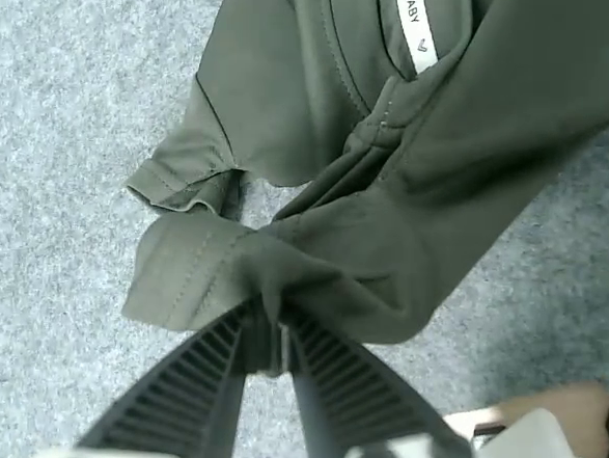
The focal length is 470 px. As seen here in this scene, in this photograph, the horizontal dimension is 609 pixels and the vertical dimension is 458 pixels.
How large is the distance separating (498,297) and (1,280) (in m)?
0.25

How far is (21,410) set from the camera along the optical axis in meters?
0.26

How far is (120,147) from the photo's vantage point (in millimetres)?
218

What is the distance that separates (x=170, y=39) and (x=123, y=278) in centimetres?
11.6

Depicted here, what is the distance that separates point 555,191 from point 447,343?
2.86 inches

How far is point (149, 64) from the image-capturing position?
209mm

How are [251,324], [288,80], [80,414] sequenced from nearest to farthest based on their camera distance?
1. [251,324]
2. [288,80]
3. [80,414]

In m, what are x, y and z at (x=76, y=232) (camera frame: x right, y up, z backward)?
(-0.114, -0.002, -0.234)

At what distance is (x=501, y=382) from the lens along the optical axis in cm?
19.6

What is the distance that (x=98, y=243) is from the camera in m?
0.23

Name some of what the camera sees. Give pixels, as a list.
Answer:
- dark green shirt (385, 187)

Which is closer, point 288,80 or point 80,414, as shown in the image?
point 288,80

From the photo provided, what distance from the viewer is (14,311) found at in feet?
0.83

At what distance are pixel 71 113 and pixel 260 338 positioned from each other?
16.4 cm

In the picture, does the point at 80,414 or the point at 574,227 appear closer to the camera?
the point at 574,227

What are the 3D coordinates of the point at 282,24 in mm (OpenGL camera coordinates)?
(-8, 77, -178)

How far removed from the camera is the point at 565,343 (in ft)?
0.62

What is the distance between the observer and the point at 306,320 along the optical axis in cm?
11.8
